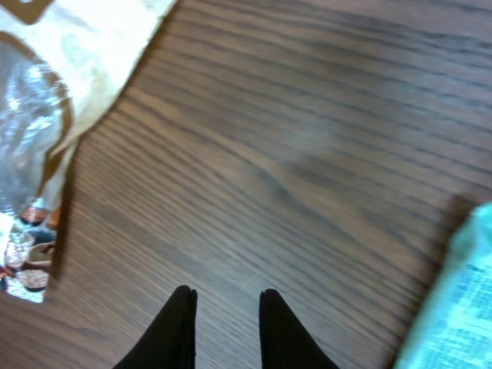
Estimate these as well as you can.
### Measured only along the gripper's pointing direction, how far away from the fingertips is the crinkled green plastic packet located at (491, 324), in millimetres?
The crinkled green plastic packet located at (491, 324): 17 millimetres.

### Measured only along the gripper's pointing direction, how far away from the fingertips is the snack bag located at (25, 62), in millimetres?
The snack bag located at (25, 62): 94 millimetres.

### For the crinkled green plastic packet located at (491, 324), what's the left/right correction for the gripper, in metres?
It's 0.09 metres right.

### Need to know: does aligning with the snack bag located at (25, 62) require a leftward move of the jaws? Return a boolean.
True

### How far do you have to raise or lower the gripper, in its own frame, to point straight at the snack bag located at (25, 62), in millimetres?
The up/down offset of the snack bag located at (25, 62) from the tool axis, in the gripper frame, is 58 millimetres up.

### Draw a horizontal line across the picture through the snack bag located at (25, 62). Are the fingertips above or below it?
The fingertips appear below the snack bag located at (25, 62) in the picture.

